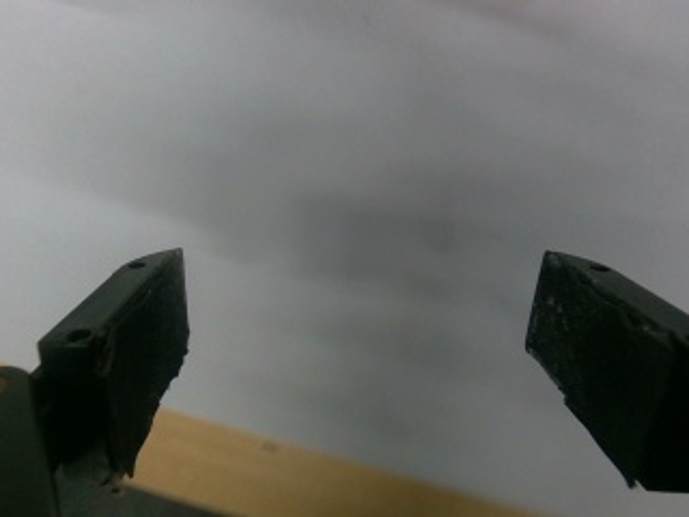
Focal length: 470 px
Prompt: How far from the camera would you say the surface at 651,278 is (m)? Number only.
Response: 0.142

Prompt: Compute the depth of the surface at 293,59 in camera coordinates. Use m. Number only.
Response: 0.130

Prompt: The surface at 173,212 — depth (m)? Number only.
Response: 0.138

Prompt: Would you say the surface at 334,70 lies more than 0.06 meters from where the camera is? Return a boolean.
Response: True

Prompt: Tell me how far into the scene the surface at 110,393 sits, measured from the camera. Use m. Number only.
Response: 0.063

